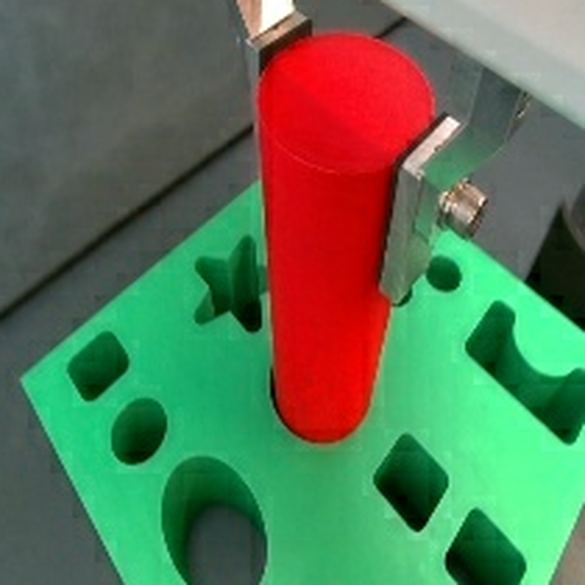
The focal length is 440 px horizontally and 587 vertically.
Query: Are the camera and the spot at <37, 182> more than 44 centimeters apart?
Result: no
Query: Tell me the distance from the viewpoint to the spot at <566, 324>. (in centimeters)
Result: 23.6 centimeters
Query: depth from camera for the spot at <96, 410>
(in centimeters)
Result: 21.9 centimeters
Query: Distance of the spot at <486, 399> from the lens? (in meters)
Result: 0.215 meters
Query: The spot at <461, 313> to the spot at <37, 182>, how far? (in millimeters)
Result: 288 millimeters
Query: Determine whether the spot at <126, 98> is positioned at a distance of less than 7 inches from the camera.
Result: no
